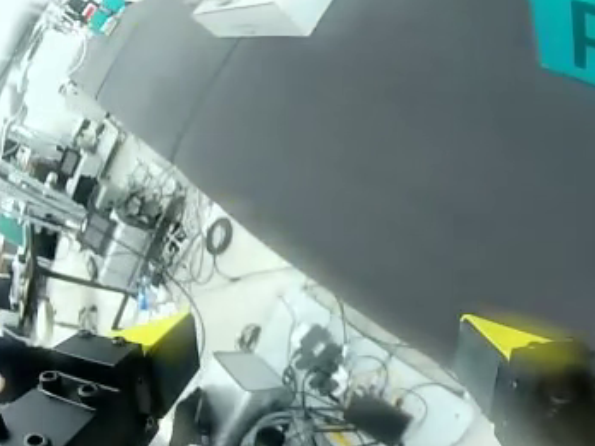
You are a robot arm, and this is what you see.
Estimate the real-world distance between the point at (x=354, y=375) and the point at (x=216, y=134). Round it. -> Estimated: 32 inches.
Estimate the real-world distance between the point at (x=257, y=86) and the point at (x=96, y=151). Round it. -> Estimated: 140 inches.
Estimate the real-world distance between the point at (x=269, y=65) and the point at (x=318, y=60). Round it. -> Estimated: 5 inches.
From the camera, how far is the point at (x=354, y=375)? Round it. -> Close to 42 inches.
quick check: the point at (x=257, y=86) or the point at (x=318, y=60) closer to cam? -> The point at (x=318, y=60), I think.
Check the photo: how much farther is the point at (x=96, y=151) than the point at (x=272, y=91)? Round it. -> Something like 112 inches.
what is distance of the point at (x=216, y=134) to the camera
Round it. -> Roughly 28 inches.
